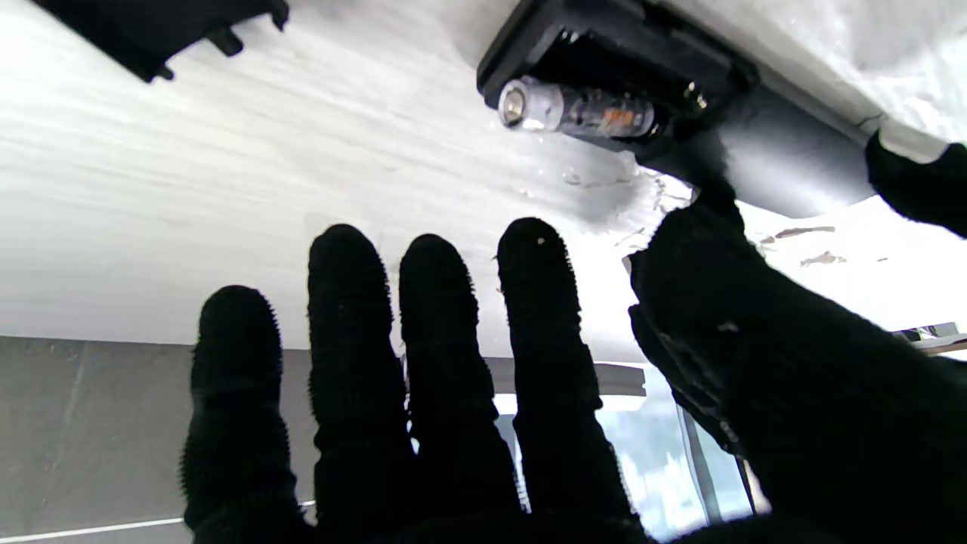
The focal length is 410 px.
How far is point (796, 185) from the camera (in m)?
0.139
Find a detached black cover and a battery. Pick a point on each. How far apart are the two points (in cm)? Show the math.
Detached black cover: pixel (139, 29), depth ≈ 7.9 cm
Battery: pixel (542, 106), depth ≈ 9.2 cm
Gap in the image plane ≈ 8.1 cm
Depth gap = 9.2 − 7.9 = 1.3 cm
Distance = √(gap in the image plane² + depth gap²) = √(8.1² + 1.3²) = 8.2 cm
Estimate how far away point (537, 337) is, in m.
0.099
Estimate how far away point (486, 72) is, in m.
0.096
